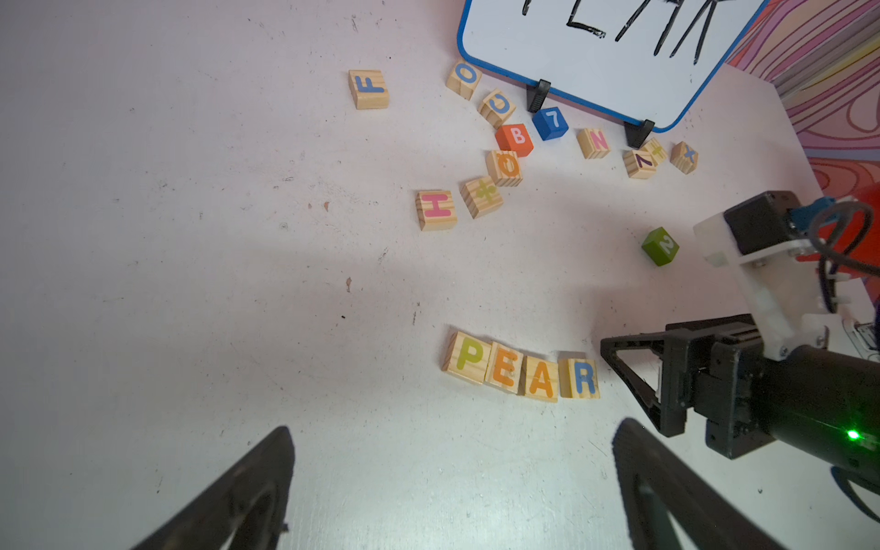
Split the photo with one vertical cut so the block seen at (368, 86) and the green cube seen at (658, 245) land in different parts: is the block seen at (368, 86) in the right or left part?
left
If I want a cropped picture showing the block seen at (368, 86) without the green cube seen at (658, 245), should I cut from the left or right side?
right
